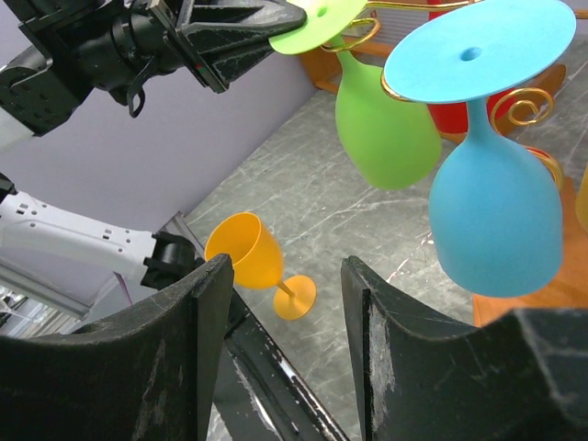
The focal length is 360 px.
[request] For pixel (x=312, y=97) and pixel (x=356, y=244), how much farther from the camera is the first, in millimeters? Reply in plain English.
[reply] Along the optical axis, pixel (x=312, y=97) is offset behind pixel (x=356, y=244) by 333 millimetres.
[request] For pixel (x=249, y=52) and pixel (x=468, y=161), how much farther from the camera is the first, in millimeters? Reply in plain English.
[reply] Along the optical axis, pixel (x=249, y=52) is offset behind pixel (x=468, y=161) by 52 millimetres.
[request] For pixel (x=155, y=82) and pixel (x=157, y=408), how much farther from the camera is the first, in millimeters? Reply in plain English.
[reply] Along the optical axis, pixel (x=155, y=82) is offset behind pixel (x=157, y=408) by 645 millimetres.
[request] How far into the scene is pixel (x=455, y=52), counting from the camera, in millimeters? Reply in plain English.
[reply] Pixel (x=455, y=52) is at a depth of 163 millimetres.
